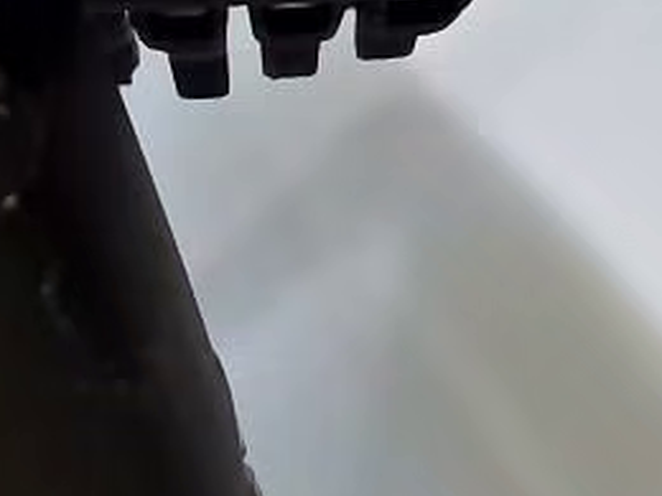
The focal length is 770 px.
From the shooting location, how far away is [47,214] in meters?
0.058

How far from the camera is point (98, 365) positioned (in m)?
0.065

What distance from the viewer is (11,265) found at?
0.059 m

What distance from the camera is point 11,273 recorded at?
2.32 inches

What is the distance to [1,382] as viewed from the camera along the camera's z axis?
64 millimetres

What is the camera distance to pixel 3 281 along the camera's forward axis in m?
0.059

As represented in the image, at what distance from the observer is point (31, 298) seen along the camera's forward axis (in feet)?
0.198
